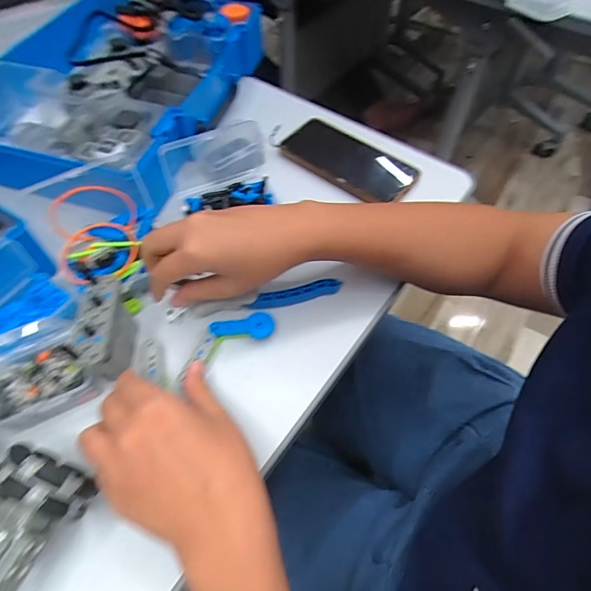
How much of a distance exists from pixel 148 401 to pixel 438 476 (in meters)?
0.324

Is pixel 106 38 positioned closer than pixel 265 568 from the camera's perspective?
No

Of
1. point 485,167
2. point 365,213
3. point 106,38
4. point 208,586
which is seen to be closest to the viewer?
point 208,586

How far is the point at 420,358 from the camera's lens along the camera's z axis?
0.513m

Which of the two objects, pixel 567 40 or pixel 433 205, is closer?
pixel 433 205

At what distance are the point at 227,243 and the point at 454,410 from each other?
1.091ft

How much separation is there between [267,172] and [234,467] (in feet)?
1.077

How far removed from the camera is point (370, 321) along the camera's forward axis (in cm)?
35.6

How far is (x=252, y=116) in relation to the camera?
1.738 feet

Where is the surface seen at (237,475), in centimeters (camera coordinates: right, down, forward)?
(-3.4, 10.5, 22.5)

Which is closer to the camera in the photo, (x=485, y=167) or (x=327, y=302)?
(x=327, y=302)

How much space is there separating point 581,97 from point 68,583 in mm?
1748

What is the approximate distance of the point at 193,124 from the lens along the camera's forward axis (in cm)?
43.0

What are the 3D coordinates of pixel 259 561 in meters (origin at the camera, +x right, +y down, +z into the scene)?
(-0.019, 0.141, 0.205)

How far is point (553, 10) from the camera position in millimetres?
578

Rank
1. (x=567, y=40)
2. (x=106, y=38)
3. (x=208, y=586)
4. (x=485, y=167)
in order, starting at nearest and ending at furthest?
1. (x=208, y=586)
2. (x=106, y=38)
3. (x=567, y=40)
4. (x=485, y=167)

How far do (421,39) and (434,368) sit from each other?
1.425 m

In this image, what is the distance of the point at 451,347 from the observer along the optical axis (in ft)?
1.704

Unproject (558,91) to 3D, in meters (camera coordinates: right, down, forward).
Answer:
(0.854, -0.661, 1.256)

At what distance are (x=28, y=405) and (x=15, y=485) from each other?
78mm

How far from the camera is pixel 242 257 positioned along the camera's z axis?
286mm

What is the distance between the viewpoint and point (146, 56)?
472 mm

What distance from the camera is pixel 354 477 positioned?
476 millimetres
